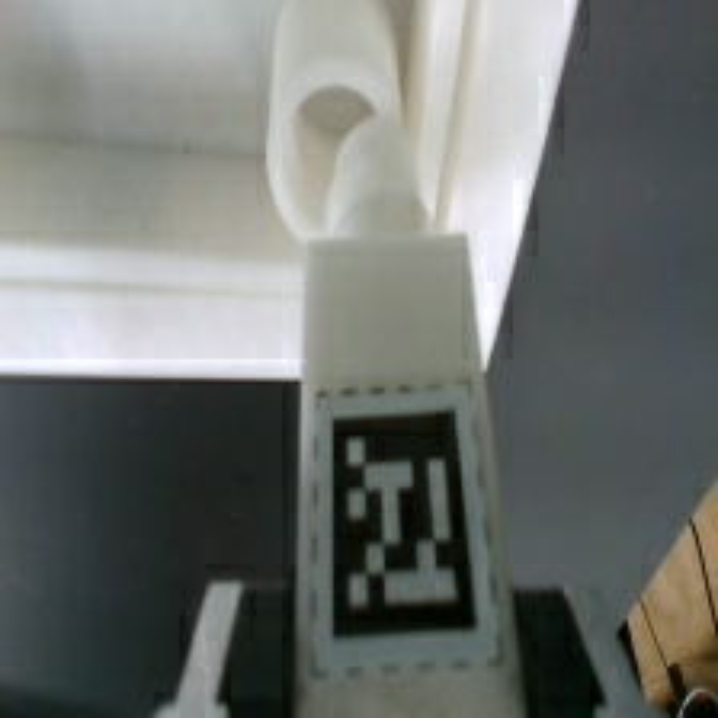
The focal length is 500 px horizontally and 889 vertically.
How far does pixel 556,155 lie from the point of view of this shot, in centimeters? approximately 16.1 centimeters
Is it more than 14 centimeters from the camera to pixel 591,520? (yes/no) yes
quick check: pixel 642,466 or pixel 693,52 closer to cam? pixel 693,52
Estimate how far pixel 520,363 lies from pixel 693,52 in the physical scene. (Unit: centimeters) approximately 8.4 centimeters
